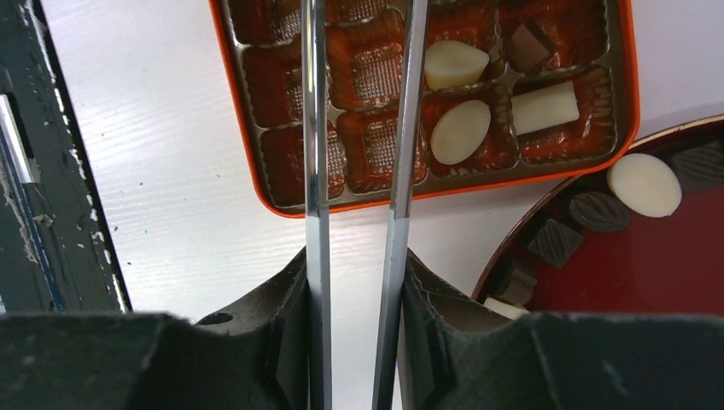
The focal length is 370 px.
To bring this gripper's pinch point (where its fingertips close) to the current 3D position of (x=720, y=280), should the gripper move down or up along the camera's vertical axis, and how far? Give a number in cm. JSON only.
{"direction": "down", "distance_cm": 2.5}

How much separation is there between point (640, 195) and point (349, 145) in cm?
15.8

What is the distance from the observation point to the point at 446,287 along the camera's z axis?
96 millimetres

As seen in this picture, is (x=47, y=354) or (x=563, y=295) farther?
(x=563, y=295)

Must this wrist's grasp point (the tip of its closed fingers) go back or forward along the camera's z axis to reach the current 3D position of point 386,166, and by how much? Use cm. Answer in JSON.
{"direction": "forward", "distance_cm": 6.3}

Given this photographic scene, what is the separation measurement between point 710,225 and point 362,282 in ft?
0.668

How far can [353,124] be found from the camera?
20.9 centimetres

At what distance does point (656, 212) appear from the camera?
0.641 feet

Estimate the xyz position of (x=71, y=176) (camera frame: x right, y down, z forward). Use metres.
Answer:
(-0.223, -0.023, 0.282)

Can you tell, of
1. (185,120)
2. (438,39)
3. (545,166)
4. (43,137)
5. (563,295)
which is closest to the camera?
(545,166)

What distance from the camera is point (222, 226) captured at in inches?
10.46

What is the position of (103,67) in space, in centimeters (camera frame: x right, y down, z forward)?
(-18.6, -10.1, 26.5)

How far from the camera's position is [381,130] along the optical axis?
21.3 centimetres

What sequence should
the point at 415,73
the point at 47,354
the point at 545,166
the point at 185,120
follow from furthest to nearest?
the point at 185,120
the point at 545,166
the point at 415,73
the point at 47,354

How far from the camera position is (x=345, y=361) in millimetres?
263

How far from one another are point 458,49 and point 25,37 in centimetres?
31.3

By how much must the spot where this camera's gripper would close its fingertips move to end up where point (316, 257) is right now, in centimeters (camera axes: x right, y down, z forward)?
(-1.1, -0.2, -4.6)

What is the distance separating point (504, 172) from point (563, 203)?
5.7cm

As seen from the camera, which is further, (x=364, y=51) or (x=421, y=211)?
(x=421, y=211)

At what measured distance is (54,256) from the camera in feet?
0.972

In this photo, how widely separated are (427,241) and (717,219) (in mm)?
159

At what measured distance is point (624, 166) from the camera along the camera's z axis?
0.638ft

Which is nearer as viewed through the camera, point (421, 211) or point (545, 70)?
point (545, 70)

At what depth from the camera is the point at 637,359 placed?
1.26 inches

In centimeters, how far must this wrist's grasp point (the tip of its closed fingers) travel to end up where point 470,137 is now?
9.1

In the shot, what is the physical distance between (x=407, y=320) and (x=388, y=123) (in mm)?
155

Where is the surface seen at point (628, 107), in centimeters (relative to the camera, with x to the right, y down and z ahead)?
(11.8, -4.3, 16.0)
